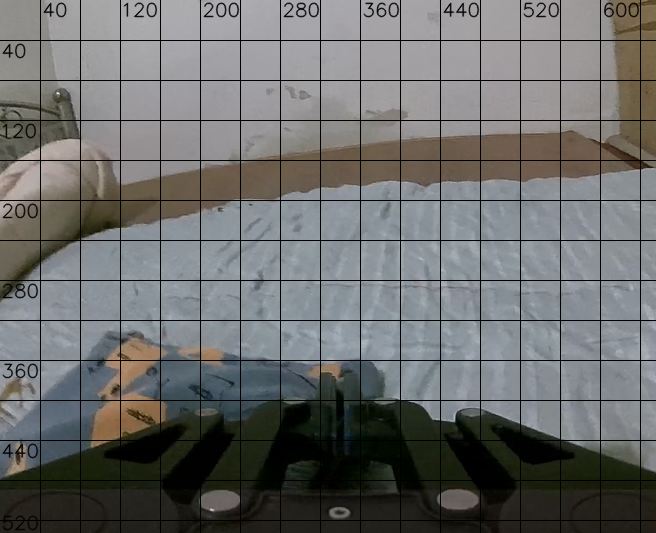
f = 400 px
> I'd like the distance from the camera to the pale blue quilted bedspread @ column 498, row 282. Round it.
Looks like 0.30 m.
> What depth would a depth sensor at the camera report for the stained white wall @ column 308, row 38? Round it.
It's roughly 1.24 m from the lens.
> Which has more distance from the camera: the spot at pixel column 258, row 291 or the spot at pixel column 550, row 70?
The more distant is the spot at pixel column 550, row 70.
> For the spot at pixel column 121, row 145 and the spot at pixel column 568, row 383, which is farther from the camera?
The spot at pixel column 121, row 145, I'd say.
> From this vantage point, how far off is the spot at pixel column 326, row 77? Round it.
The spot at pixel column 326, row 77 sits about 1.29 m away.
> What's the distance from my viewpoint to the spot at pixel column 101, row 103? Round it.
1.56 m or so.
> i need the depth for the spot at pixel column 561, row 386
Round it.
The camera is 0.19 m from the spot at pixel column 561, row 386.
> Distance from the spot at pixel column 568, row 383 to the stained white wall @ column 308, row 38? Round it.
It's about 1.36 m.
